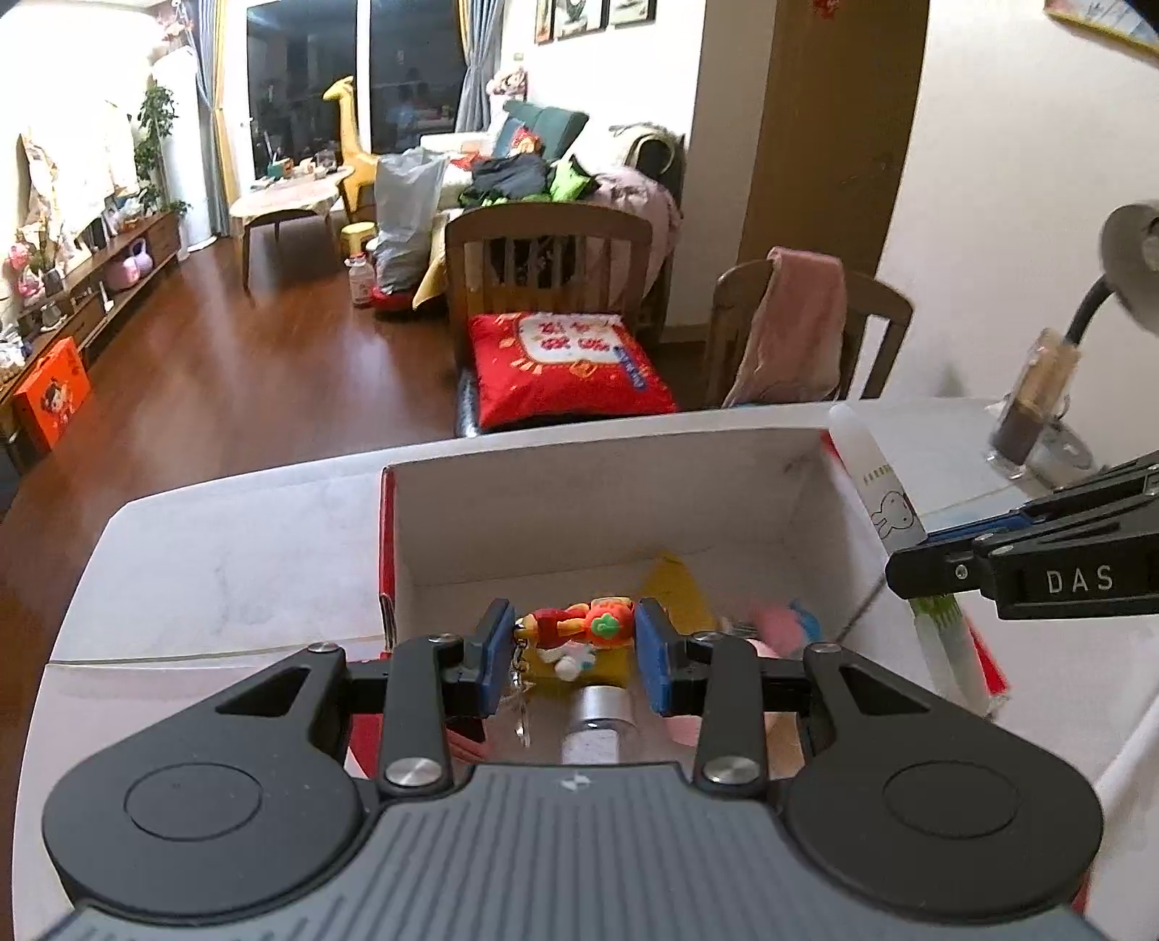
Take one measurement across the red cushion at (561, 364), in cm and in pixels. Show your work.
Real size ~ 32.5 cm
Opposite edges: (477, 372), (646, 357)
Size in pixels = sqrt((646 - 477)**2 + (372 - 357)**2) = 170 px
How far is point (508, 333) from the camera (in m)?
1.02
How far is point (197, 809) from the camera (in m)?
0.04
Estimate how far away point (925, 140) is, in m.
0.76
